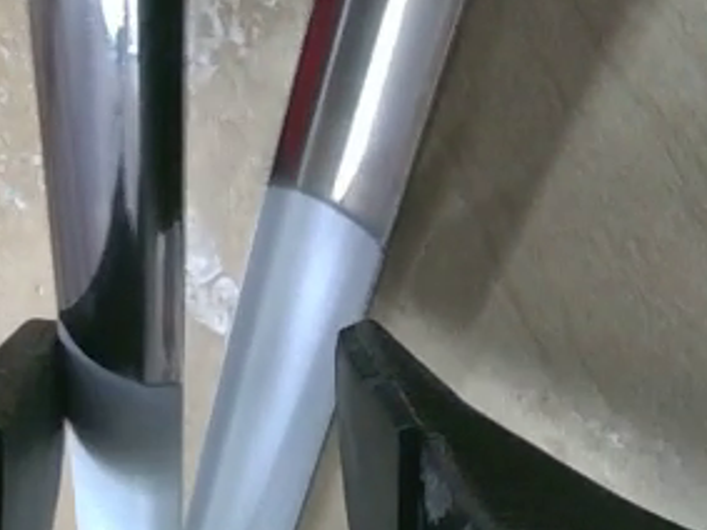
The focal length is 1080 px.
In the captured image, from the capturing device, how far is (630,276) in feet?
0.449

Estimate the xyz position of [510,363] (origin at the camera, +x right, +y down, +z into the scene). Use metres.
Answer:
(0.021, 0.013, 0.151)

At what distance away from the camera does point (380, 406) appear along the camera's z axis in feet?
0.387

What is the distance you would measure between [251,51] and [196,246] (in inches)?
1.47

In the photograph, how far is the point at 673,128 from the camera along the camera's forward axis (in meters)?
0.128

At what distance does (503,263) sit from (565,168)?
16mm

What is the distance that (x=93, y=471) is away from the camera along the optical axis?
0.137 meters

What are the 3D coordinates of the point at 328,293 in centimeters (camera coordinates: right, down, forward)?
(-0.4, 0.4, 14.8)

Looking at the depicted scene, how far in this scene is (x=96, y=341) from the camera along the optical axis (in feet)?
0.403

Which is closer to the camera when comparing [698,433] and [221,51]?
[698,433]

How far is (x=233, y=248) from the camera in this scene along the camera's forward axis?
6.88 inches

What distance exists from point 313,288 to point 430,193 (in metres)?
0.021

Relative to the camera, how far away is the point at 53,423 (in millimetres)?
131

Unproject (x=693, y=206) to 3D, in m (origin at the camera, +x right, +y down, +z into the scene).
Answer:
(0.038, -0.007, 0.130)

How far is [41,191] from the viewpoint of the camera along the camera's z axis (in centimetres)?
19.9

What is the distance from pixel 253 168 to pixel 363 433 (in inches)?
2.03

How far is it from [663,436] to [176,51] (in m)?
0.079

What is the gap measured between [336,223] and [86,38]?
49 millimetres

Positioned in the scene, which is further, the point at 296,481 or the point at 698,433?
the point at 296,481

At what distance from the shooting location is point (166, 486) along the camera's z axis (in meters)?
0.138
